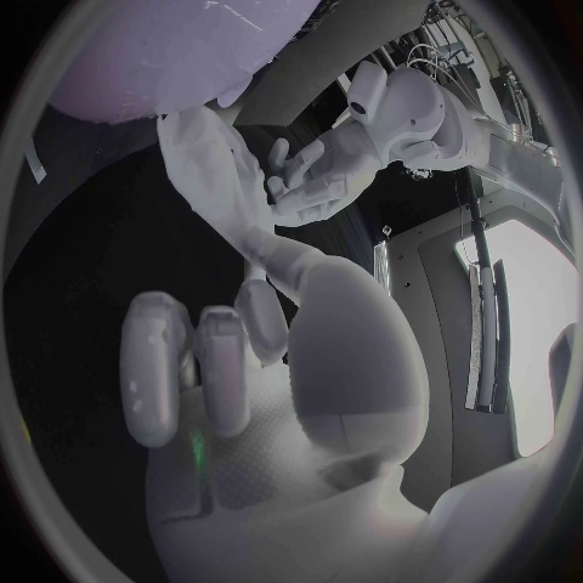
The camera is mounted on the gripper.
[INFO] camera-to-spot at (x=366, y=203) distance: 2.54 m
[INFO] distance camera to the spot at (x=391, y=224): 2.52 m
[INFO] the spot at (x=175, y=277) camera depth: 0.44 m
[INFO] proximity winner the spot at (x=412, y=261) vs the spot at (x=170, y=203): the spot at (x=170, y=203)
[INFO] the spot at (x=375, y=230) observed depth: 2.71 m
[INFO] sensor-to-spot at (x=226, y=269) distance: 0.58 m
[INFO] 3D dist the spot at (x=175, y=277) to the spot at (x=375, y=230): 3.15 m
